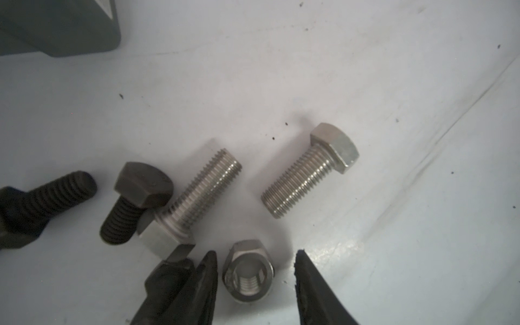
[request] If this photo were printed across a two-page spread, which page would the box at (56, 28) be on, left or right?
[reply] left
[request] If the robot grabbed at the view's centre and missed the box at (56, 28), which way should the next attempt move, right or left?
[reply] left
